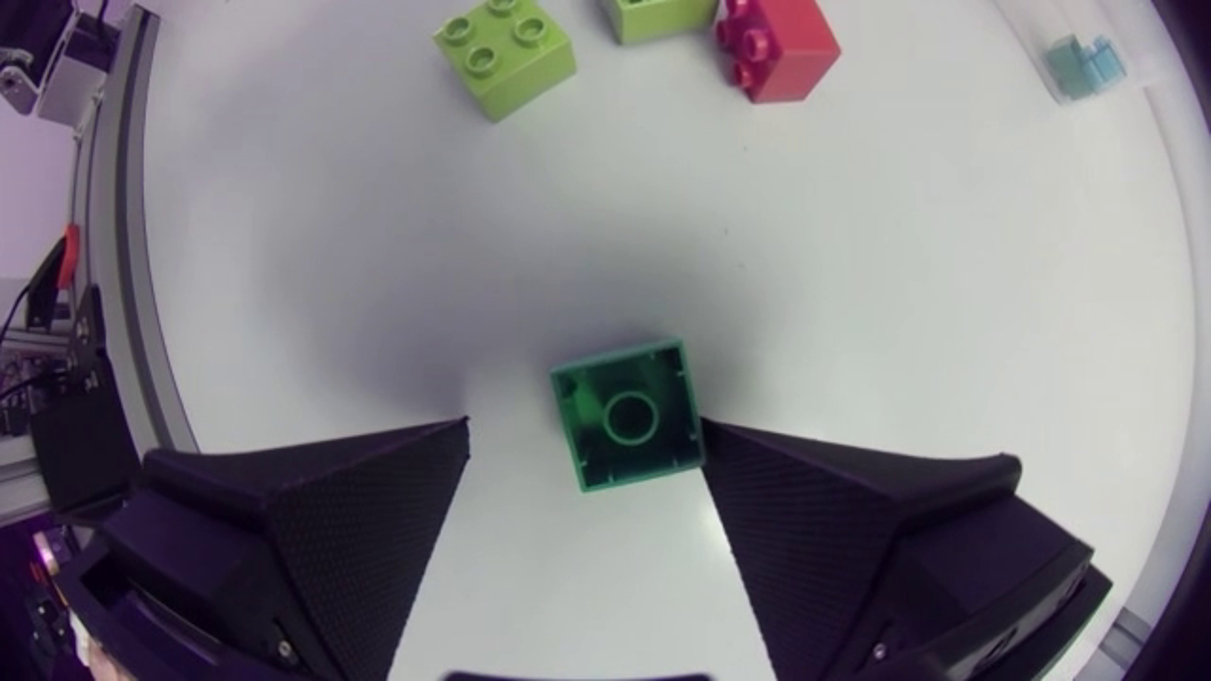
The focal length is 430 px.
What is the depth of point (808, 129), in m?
0.115
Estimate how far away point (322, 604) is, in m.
0.040
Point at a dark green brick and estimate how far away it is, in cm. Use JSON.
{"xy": [629, 415], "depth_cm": 10.7}
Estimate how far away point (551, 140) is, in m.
0.121
